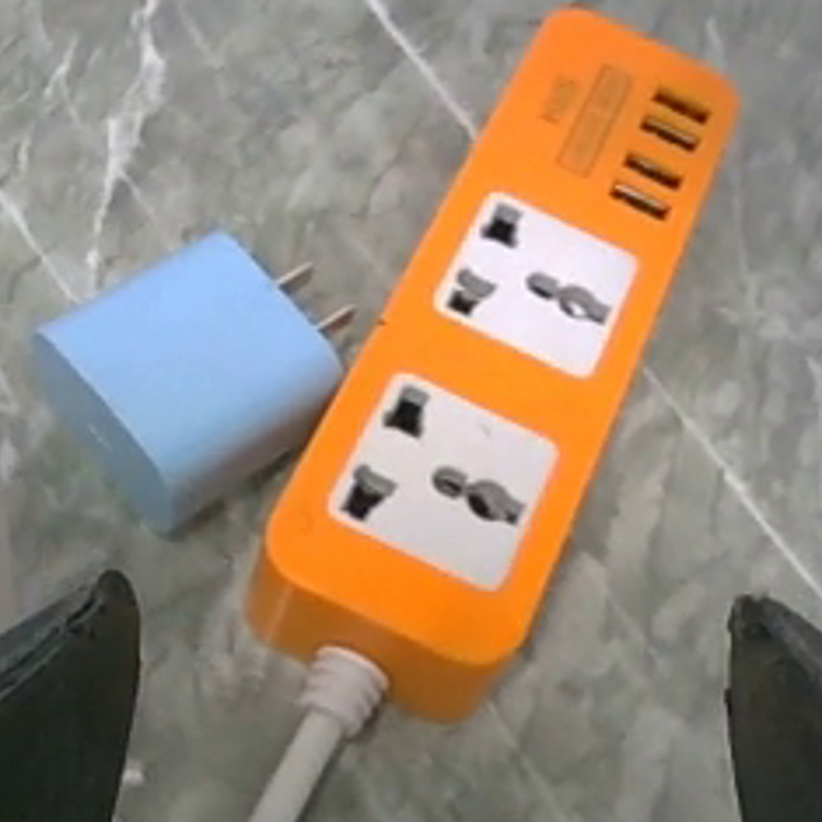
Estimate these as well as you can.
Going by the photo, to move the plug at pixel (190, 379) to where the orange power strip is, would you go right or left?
Right.
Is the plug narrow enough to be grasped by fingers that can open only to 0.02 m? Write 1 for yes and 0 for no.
0
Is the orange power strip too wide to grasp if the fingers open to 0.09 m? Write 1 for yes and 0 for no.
0
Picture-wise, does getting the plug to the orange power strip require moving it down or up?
Down.
